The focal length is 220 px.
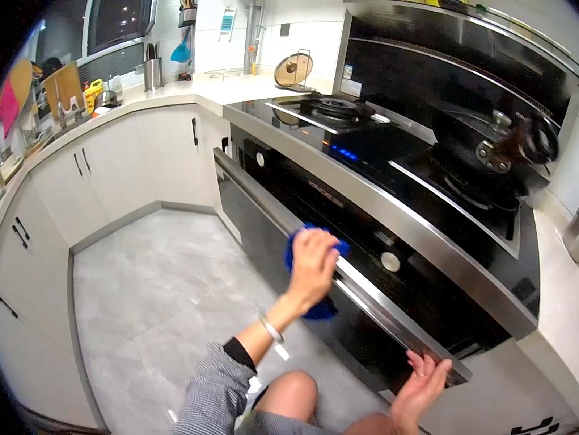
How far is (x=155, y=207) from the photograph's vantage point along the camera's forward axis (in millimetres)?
1403

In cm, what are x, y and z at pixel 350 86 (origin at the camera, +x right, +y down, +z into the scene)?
(23.4, -54.0, 77.3)

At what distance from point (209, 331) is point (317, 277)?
30.49 inches

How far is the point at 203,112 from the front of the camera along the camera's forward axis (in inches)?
36.21

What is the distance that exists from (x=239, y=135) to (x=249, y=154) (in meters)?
0.09

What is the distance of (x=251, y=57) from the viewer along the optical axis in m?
1.23

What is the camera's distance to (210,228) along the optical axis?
129.9cm

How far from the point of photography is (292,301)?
372 mm

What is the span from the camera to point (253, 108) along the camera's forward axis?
4.903 feet

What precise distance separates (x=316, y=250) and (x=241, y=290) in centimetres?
76.9

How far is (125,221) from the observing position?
47.50 inches

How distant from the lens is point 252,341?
334 mm

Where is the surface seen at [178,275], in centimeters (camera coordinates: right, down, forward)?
(-59.5, 29.4, 104.5)

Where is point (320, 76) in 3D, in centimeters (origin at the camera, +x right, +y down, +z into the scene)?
(14.2, -73.3, 98.5)

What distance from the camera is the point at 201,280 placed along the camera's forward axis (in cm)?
104.5
